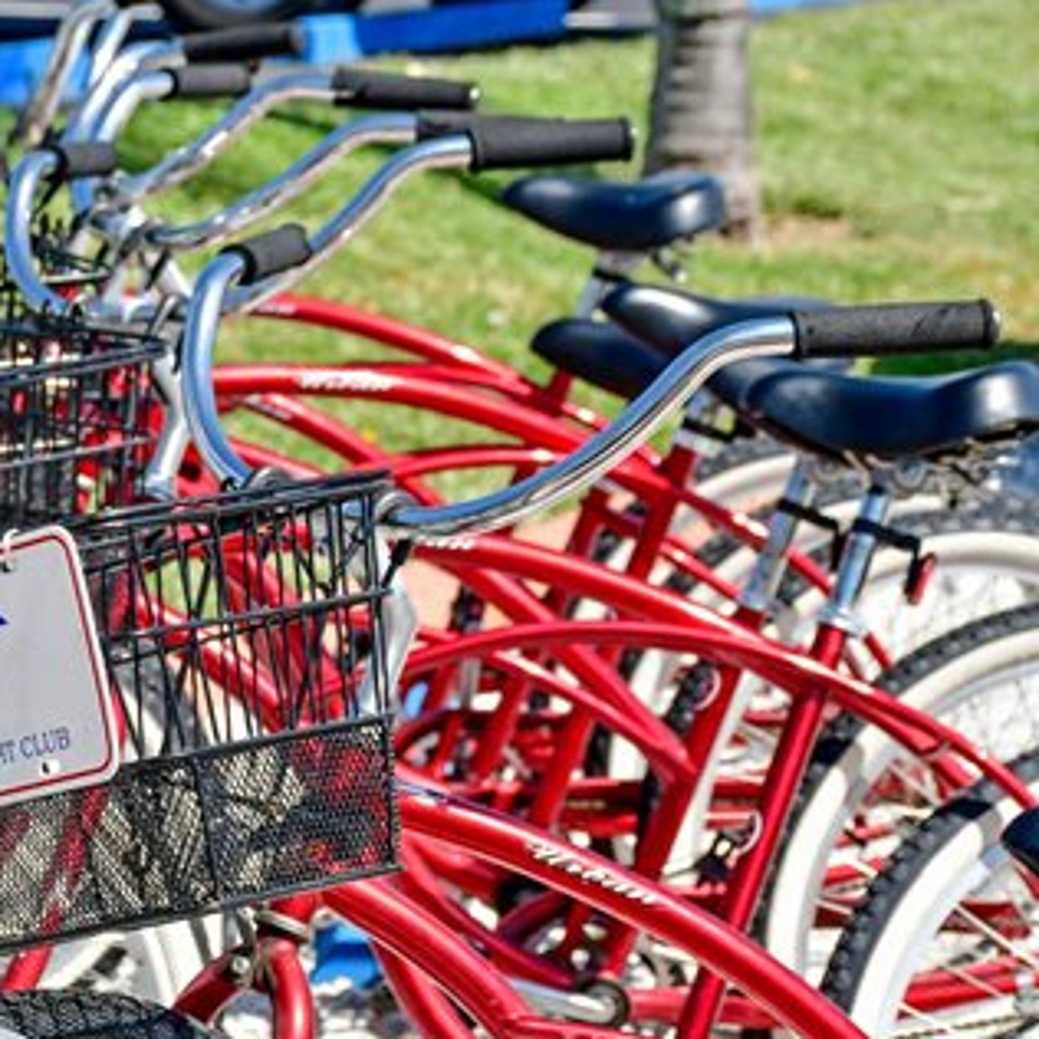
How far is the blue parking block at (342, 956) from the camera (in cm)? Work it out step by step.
Edges: (311, 975), (380, 975)
Physical size ≈ 10.3 cm
Size in the image = 380 - 311 = 69 px
Focal length ≈ 3070 px
Depth = focal length × physical size / size in the image = 3070 × 10.3 / 69 = 458.3 cm
